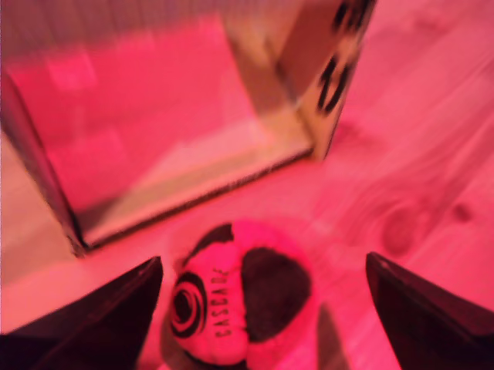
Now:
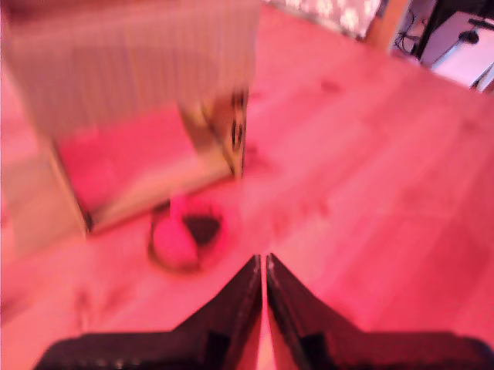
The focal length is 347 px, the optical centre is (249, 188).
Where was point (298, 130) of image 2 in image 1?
[397, 84]
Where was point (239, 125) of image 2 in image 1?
[344, 64]
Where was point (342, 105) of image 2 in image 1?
[453, 49]
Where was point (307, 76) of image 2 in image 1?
[395, 9]
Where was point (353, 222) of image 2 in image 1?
out of view
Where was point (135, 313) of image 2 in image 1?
out of view
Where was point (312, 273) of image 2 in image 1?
hidden
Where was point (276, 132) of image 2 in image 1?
[365, 86]
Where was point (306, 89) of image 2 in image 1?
[397, 25]
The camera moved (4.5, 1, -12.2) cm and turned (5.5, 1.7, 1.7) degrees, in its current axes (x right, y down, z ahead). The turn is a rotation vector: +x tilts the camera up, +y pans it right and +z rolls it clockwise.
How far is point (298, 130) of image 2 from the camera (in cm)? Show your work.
Same point in image 1: (397, 84)
Lens distortion: small
Corrected for the turn = (397, 84) rotated by (-5.5, -1.7, -1.7) degrees = (379, 116)
Parallax in x = 379 − 298 = 81 px
Pixels from centre = 379 − 249 = 130 px
Depth = (focal length × move right − pixels from centre × move ahead) ÷ parallax = (347 × 4.5 − 130 × (-12.2)) ÷ 81 = (1561.5 − (-1586)) ÷ 81 = 3147.5 ÷ 81 = 38.9 cm
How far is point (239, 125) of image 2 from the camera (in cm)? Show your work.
Same point in image 1: (344, 64)
Lens distortion: small
Corrected for the turn = (344, 64) rotated by (-5.5, -1.7, -1.7) degrees = (327, 99)
Parallax in x = 327 − 239 = 88 px
Pixels from centre = 327 − 249 = 78 px
Depth = (focal length × move right − pixels from centre × move ahead) ÷ parallax = (347 × 4.5 − 78 × (-12.2)) ÷ 88 = (1561.5 − (-951.6)) ÷ 88 = 2513.1 ÷ 88 = 28.6 cm
